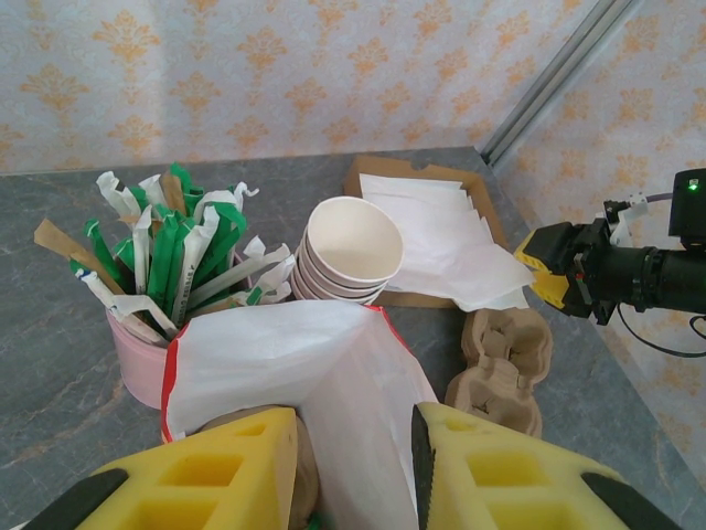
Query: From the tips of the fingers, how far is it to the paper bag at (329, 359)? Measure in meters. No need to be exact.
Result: 0.20
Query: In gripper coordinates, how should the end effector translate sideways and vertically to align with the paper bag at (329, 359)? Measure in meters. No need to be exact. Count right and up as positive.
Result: -0.02, -0.11
